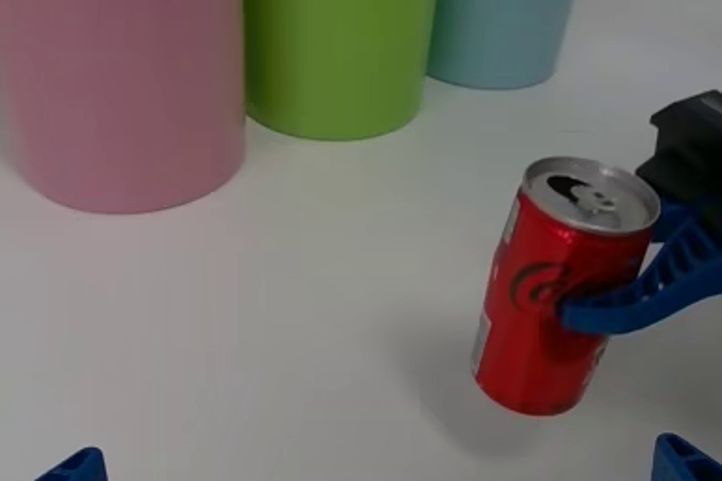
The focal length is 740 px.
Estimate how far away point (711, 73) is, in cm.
67.8
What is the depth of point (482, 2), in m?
0.567
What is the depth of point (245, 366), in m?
0.351
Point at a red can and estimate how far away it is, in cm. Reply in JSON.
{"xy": [562, 228], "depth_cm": 24.3}
